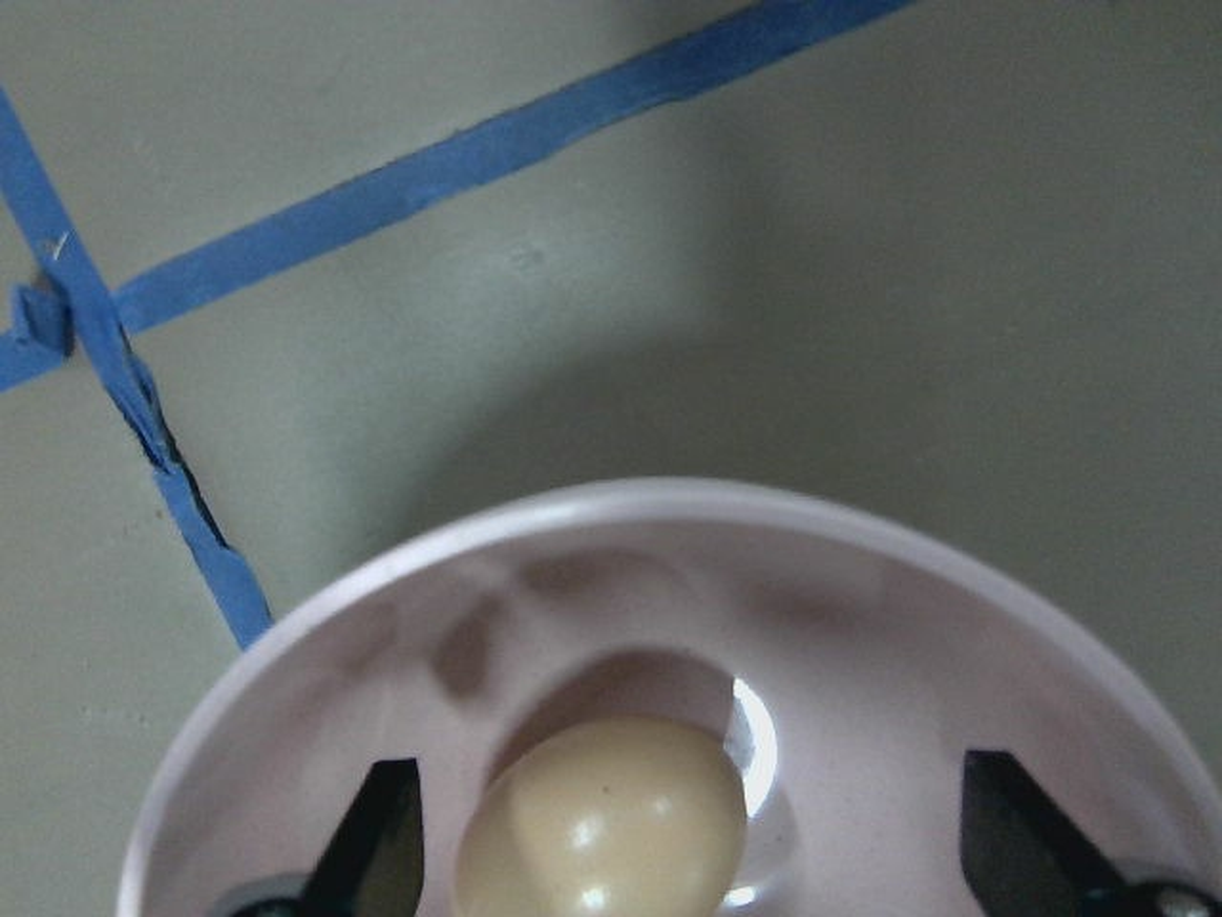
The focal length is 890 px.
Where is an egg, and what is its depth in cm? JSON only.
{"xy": [617, 820], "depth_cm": 15.0}
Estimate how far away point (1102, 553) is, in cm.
17.3
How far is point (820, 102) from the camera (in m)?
0.155
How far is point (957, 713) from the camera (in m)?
0.161
